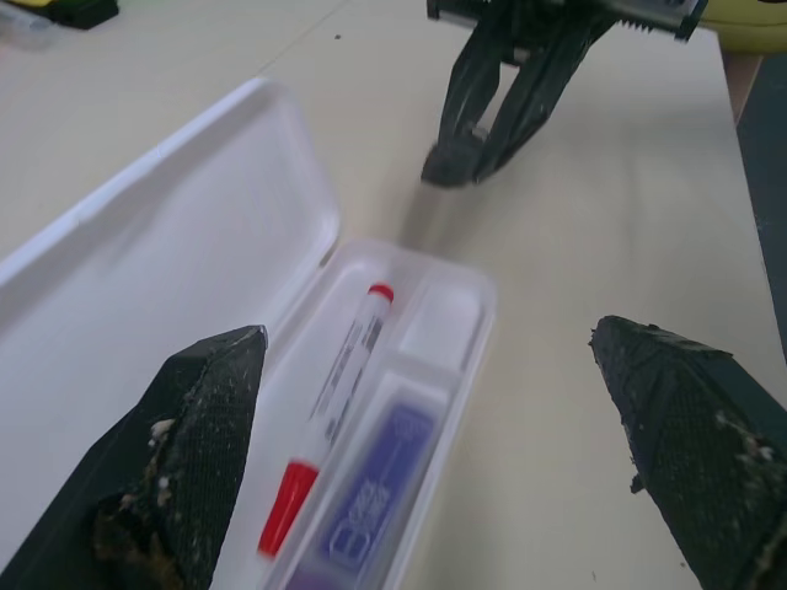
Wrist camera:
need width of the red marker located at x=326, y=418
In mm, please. 14mm
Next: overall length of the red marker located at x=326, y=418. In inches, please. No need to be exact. 5in
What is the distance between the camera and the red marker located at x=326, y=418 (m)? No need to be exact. 0.21m
